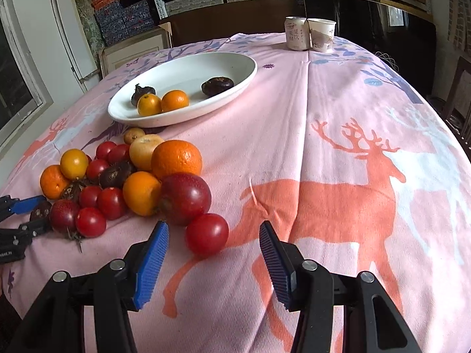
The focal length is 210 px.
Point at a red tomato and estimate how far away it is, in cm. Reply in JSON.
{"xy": [206, 234], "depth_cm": 12.8}
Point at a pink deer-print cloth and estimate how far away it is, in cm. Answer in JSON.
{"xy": [329, 148], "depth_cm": 18.4}
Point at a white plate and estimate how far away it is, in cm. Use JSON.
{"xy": [186, 73], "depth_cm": 38.9}
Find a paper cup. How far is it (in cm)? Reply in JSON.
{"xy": [322, 30], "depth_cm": 35.5}
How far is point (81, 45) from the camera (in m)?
1.127
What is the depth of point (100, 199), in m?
0.169
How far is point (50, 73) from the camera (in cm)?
96.9
